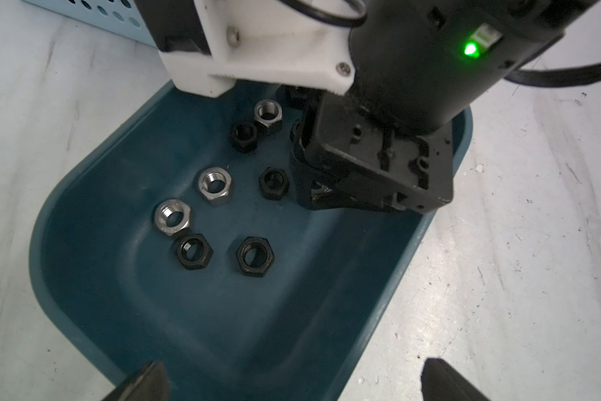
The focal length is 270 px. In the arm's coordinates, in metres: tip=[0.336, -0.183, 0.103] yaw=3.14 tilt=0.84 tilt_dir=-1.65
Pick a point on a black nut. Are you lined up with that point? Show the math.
Black nut: pixel (254, 267)
Where the gripper would land if it went straight down: (271, 349)
Offset right in the image ~ -0.012 m
Offset up in the image ~ 0.046 m
Image right, in the arm's axes = (cos(yaw), sin(yaw)) = (cos(3.14), sin(3.14)) = (-1.000, 0.002)
Image up, in the arm's axes = (-sin(yaw), cos(yaw)) = (-0.002, -1.000)
Move = offset right * image right + offset up * image up = -0.012 * (-1.000, 0.002) + 0.046 * (-0.002, -1.000) = (0.012, -0.046) m
Goal = tip + move = (0.336, -0.183) + (0.012, -0.046) = (0.348, -0.229) m
Length of the move = sqrt(0.012**2 + (-0.046)**2) = 0.048 m
Lined up (within 0.02 m)? 0.048 >= 0.02, so no
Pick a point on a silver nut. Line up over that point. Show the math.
Silver nut: pixel (173, 206)
Where the gripper would land if it went straight down: (271, 349)
Offset right in the image ~ -0.068 m
Offset up in the image ~ 0.085 m
Image right, in the arm's axes = (cos(yaw), sin(yaw)) = (cos(3.14), sin(3.14)) = (-1.000, 0.002)
Image up, in the arm's axes = (-sin(yaw), cos(yaw)) = (-0.002, -1.000)
Move = offset right * image right + offset up * image up = -0.068 * (-1.000, 0.002) + 0.085 * (-0.002, -1.000) = (0.068, -0.085) m
Goal = tip + move = (0.336, -0.183) + (0.068, -0.085) = (0.404, -0.268) m
Length of the move = sqrt(0.068**2 + (-0.085)**2) = 0.109 m
Lined up to begin with (within 0.02 m)? 0.109 >= 0.02, so no
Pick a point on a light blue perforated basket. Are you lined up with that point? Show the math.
Light blue perforated basket: pixel (98, 3)
Where the gripper would land if it went straight down: (271, 349)
Offset right in the image ~ -0.138 m
Offset up in the image ~ 0.233 m
Image right, in the arm's axes = (cos(yaw), sin(yaw)) = (cos(3.14), sin(3.14)) = (-1.000, 0.002)
Image up, in the arm's axes = (-sin(yaw), cos(yaw)) = (-0.002, -1.000)
Move = offset right * image right + offset up * image up = -0.138 * (-1.000, 0.002) + 0.233 * (-0.002, -1.000) = (0.138, -0.233) m
Goal = tip + move = (0.336, -0.183) + (0.138, -0.233) = (0.474, -0.416) m
Length of the move = sqrt(0.138**2 + (-0.233)**2) = 0.271 m
Lined up (within 0.02 m)? 0.271 >= 0.02, so no
